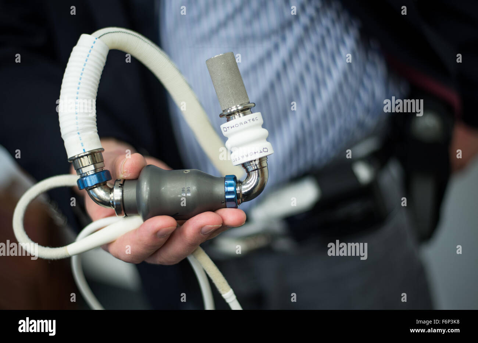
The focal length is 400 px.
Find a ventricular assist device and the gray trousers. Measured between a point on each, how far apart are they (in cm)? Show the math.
Ventricular assist device: at (152, 178), depth ≈ 28.9 cm
Gray trousers: at (339, 272), depth ≈ 56.9 cm
Offset across the image ≈ 24.9 cm
Depth offset = 56.9 - 28.9 = 28.0 cm
Distance = sqrt(offset across the image^2 + depth offset^2) = sqrt(24.9^2 + 28.0^2) = 37.5 cm
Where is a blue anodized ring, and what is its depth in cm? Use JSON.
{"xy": [93, 179], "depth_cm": 29.0}
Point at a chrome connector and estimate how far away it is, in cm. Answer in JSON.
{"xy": [98, 180], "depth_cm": 29.1}
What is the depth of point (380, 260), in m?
0.578
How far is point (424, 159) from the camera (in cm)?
60.7
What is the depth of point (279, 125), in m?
0.523
